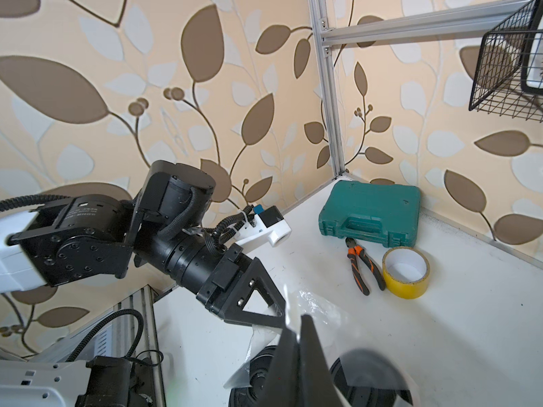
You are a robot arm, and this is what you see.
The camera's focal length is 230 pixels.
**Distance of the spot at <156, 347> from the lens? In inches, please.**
21.6 in

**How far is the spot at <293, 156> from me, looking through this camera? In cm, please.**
77.2 cm

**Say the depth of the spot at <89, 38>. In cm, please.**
45.1 cm

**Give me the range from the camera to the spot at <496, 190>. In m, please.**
0.434 m

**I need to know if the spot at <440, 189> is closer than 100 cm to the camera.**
Yes

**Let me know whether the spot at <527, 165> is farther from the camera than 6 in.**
Yes

